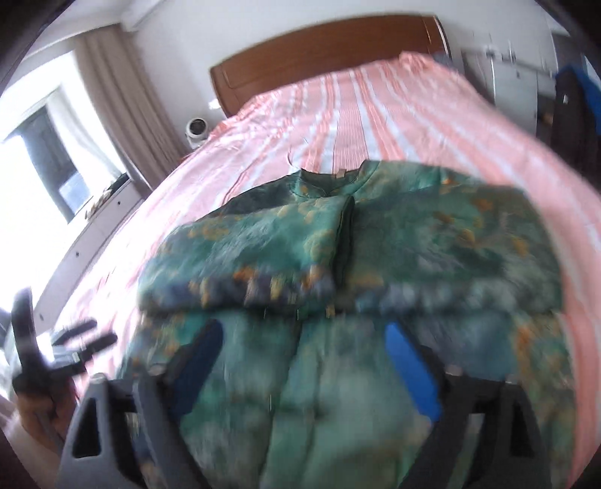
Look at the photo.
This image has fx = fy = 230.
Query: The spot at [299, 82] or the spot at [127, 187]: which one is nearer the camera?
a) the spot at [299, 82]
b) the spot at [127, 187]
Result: a) the spot at [299, 82]
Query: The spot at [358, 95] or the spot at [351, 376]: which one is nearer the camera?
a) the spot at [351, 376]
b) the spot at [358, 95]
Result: a) the spot at [351, 376]
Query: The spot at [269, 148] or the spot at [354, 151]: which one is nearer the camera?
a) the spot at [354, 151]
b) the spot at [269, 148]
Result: a) the spot at [354, 151]
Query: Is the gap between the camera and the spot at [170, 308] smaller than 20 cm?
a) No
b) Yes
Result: a) No
